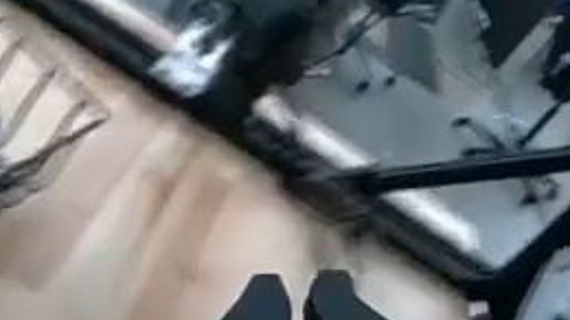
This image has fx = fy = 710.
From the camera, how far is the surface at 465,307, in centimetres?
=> Looks like 76.4 centimetres.
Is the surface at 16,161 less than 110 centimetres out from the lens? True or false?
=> True
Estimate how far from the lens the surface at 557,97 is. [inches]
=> Around 151.4 inches.
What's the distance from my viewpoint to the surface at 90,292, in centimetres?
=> It's about 46.7 centimetres away.
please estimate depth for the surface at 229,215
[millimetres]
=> Roughly 638 millimetres from the viewpoint.
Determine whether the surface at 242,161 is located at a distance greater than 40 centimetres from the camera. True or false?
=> True
